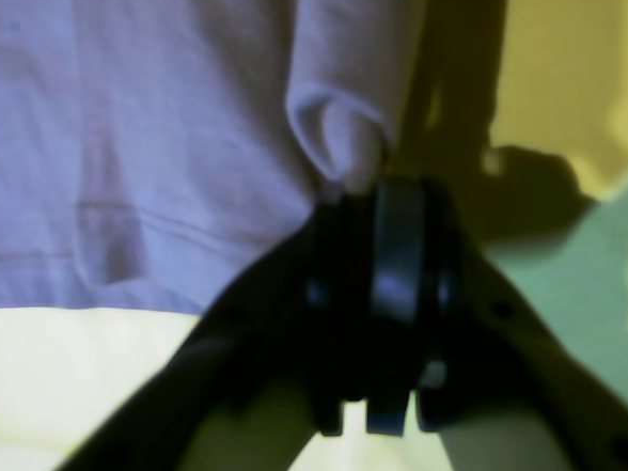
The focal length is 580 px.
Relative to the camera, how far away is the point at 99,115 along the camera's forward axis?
6.81 inches

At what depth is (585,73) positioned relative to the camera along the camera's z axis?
0.416ft

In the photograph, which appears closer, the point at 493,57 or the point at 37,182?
the point at 493,57

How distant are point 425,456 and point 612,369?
0.062 m

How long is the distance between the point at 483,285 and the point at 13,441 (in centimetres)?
24.8

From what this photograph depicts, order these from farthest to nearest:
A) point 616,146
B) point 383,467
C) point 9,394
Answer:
point 9,394 > point 383,467 > point 616,146

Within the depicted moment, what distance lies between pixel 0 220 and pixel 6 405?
0.088 m

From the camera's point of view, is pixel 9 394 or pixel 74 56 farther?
pixel 9 394

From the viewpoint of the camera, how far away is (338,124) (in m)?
0.118

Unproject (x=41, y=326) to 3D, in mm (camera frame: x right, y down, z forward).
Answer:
(-102, 35, 231)

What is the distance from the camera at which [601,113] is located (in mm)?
128

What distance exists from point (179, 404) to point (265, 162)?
3.43 inches

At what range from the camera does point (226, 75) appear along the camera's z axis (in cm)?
14.5

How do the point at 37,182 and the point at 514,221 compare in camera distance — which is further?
the point at 37,182

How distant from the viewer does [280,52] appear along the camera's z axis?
0.143 m

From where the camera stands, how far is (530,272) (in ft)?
0.481

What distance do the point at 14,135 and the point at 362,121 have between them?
0.140 metres

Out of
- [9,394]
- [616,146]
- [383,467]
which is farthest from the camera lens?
[9,394]

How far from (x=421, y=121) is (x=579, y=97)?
0.127 ft

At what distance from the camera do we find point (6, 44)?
0.648 ft

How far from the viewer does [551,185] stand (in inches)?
5.43

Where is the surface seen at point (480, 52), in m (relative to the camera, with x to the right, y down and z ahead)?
(0.040, -0.044, 0.136)

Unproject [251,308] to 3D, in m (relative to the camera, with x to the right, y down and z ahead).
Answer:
(-0.009, 0.011, 0.086)
